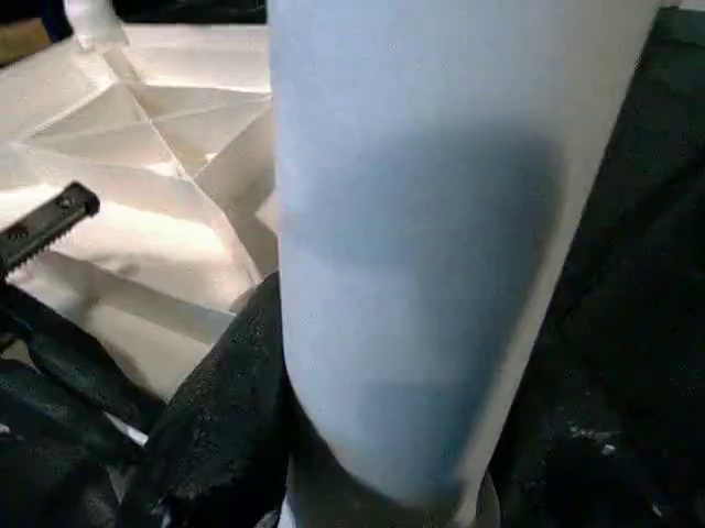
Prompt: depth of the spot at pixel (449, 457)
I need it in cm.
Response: 6.9 cm.

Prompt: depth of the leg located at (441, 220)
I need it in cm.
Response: 4.8 cm.

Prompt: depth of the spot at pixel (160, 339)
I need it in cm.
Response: 25.9 cm.

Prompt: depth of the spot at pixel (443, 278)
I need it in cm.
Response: 5.2 cm.

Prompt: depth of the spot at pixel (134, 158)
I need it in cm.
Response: 38.6 cm.

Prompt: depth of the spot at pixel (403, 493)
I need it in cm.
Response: 7.2 cm.

